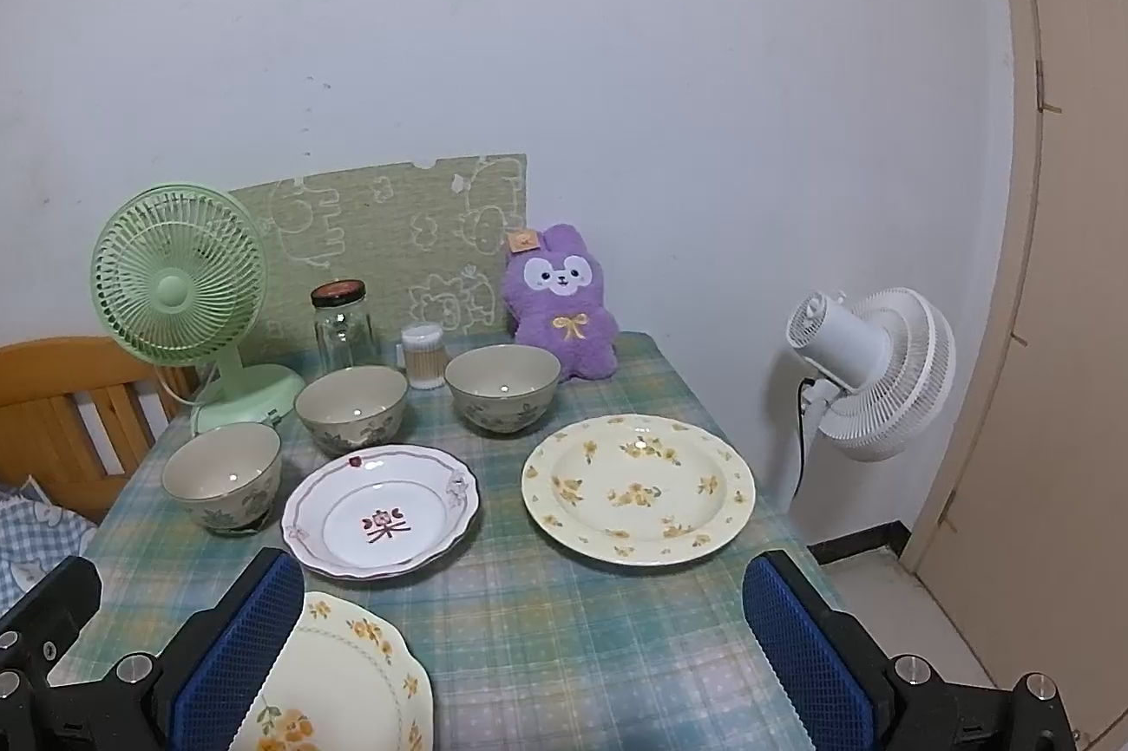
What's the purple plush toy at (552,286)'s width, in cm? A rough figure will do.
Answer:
12 cm
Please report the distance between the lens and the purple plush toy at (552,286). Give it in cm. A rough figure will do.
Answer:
67 cm
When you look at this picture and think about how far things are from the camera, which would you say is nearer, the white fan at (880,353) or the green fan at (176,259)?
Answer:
the green fan
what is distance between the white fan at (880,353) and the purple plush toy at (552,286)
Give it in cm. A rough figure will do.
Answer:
50 cm
